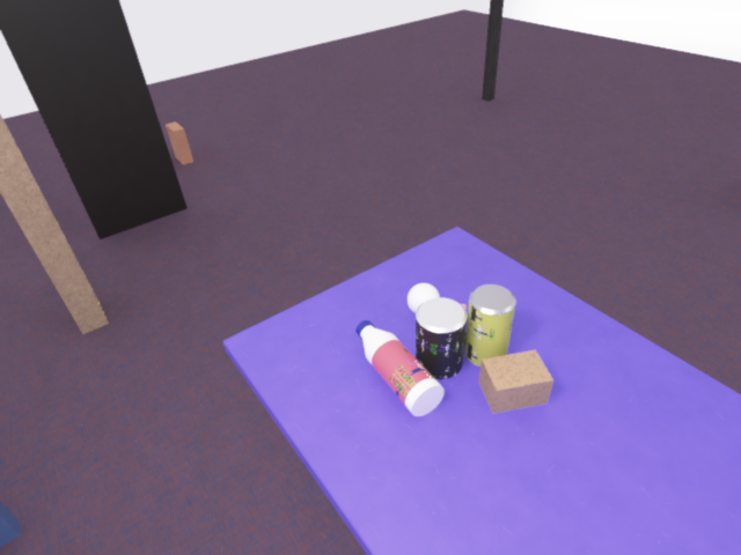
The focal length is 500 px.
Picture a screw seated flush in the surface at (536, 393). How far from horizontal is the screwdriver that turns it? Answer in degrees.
0
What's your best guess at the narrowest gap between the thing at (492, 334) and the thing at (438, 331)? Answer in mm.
7
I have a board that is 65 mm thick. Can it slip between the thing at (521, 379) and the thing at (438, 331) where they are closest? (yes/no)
no
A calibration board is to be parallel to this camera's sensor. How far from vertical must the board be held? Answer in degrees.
39
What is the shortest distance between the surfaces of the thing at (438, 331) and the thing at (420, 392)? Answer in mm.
6
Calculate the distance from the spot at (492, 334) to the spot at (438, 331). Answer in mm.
89
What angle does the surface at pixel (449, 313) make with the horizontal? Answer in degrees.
0
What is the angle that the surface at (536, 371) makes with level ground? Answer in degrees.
0
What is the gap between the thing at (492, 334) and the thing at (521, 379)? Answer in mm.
20
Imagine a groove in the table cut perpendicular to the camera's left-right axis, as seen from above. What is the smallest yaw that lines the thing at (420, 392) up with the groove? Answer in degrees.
29
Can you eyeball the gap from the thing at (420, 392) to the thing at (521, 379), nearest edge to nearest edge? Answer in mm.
64
